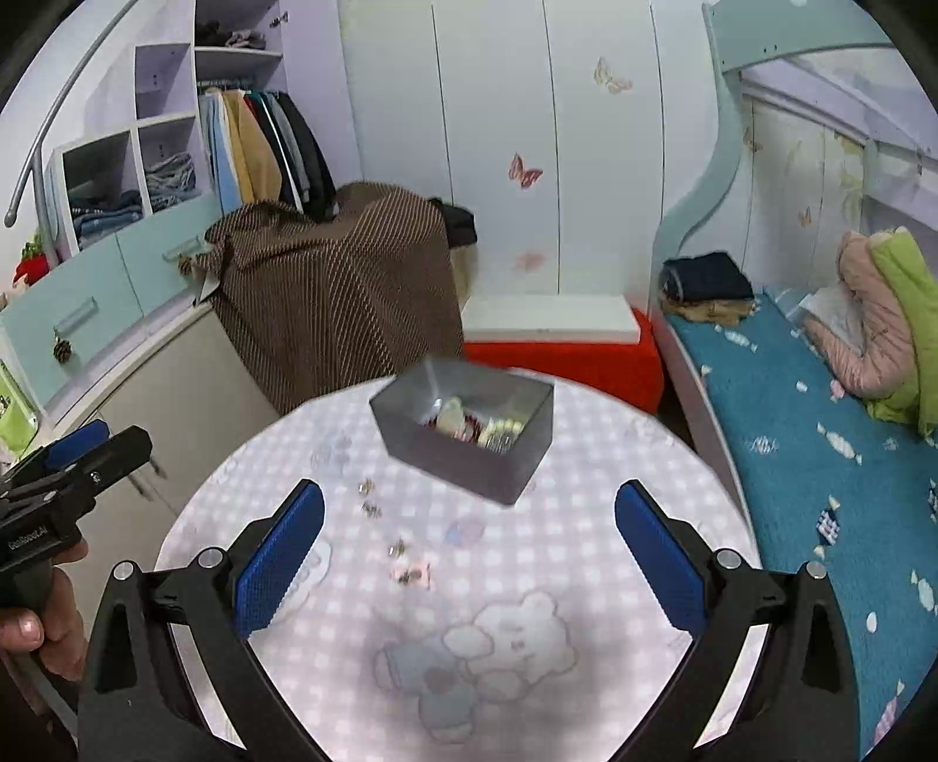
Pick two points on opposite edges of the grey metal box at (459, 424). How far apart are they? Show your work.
Actual span ~ 11.4 cm
Edge pixels: (439, 477), (482, 365)
Span in pixels = sqrt((482 - 439)**2 + (477 - 365)**2) = 120 px
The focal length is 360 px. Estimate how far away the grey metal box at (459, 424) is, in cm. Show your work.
Depth = focal length * actual span / span in pixels = 360 * 11.4 / 120 = 34.2 cm
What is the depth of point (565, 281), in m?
1.366
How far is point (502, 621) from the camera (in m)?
0.211
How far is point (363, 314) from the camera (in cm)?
71.6
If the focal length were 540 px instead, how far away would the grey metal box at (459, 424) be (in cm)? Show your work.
Depth = focal length * actual span / span in pixels = 540 * 11.4 / 120 = 51.3 cm
